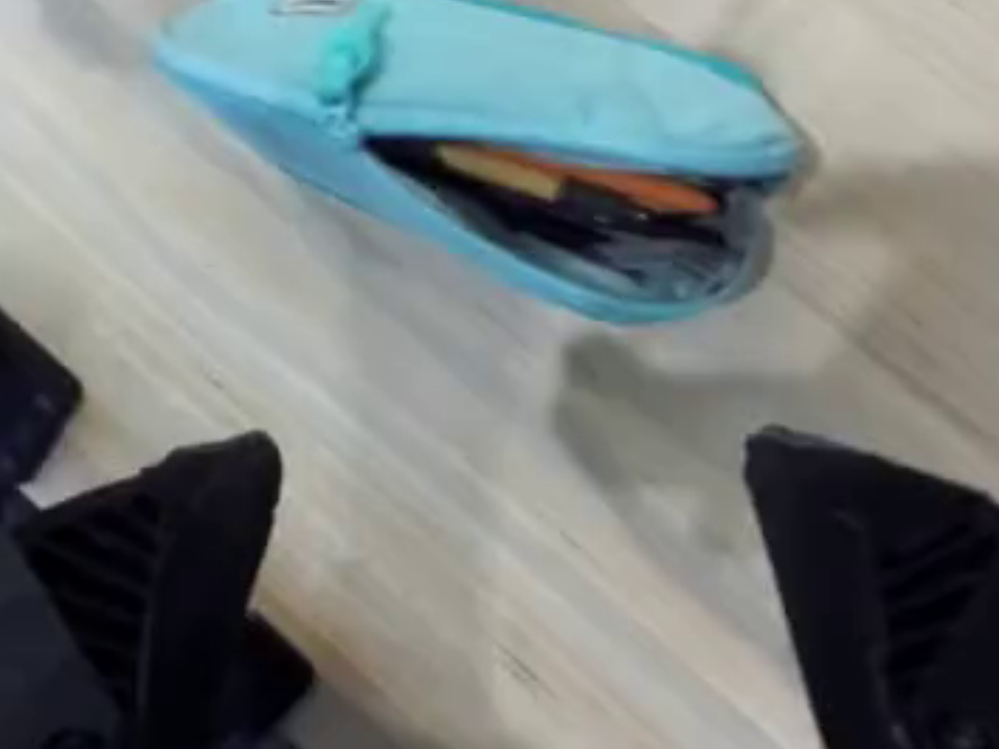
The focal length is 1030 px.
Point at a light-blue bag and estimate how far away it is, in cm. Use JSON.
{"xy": [339, 57], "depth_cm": 33.7}
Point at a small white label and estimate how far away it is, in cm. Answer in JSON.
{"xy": [302, 1], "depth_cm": 38.3}
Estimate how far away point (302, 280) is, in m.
0.453
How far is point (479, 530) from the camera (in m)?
0.452
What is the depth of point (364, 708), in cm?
48.7
